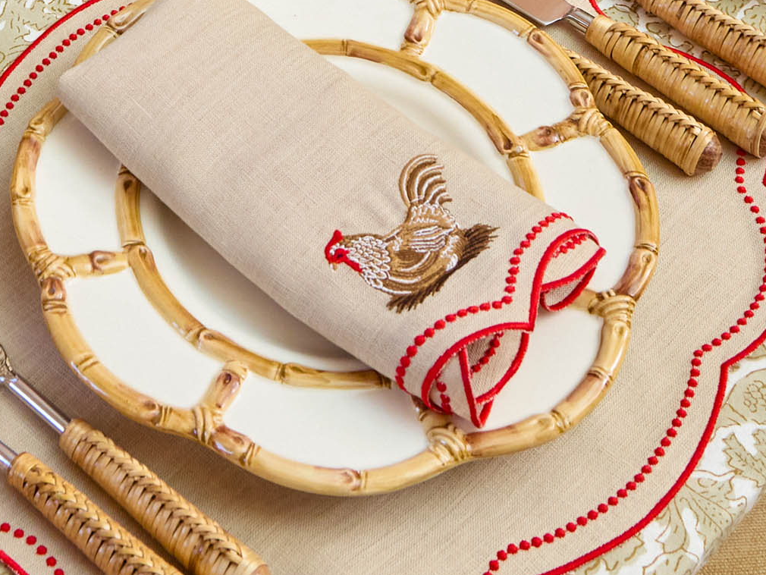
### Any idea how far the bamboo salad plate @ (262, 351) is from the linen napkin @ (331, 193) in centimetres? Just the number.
7.2

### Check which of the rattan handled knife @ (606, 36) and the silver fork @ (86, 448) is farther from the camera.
rattan handled knife

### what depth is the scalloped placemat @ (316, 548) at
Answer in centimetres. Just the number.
80.1

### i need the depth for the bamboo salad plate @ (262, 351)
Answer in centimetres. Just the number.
83.1

